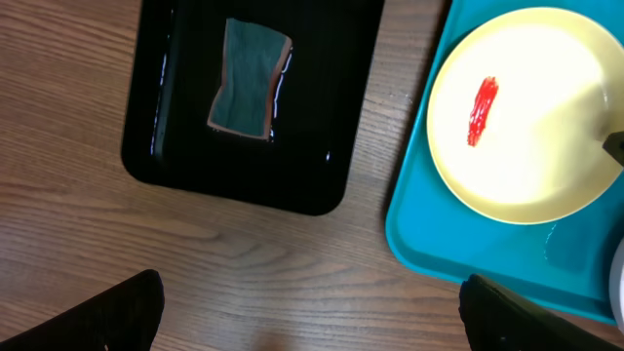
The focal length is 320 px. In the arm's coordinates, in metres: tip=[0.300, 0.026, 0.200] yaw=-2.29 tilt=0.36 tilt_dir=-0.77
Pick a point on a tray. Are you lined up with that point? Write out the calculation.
Tray: at (547, 259)
Going straight down, the gripper lands at: (308, 191)
Gap right in the image ≈ 0.238 m
Gap up in the image ≈ -0.067 m
Image right, in the arm's axes = (cos(yaw), sin(yaw)) = (cos(-2.29), sin(-2.29)) = (-0.659, -0.752)
Image up, in the arm's axes = (-sin(yaw), cos(yaw)) = (0.752, -0.659)
Move = gap right × image right + gap up × image up = 0.238 × (-0.659, -0.752) + (-0.067) × (0.752, -0.659) = (-0.207, -0.135) m
Goal = tip + move = (0.300, 0.026) + (-0.207, -0.135) = (0.093, -0.109) m
Distance to move = √((-0.207)² + (-0.135)²) = 0.247 m
Lined up (within 0.02 m)? 0.247 ≥ 0.02, so no
